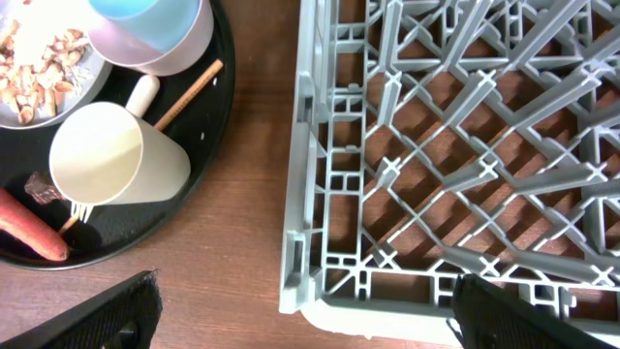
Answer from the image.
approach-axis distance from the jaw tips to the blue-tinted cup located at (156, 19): 199 millimetres.
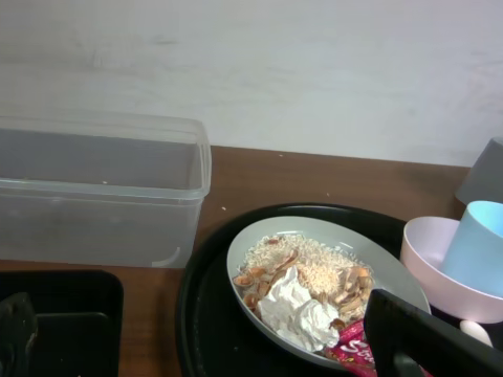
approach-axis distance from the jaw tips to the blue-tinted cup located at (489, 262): 171 millimetres.
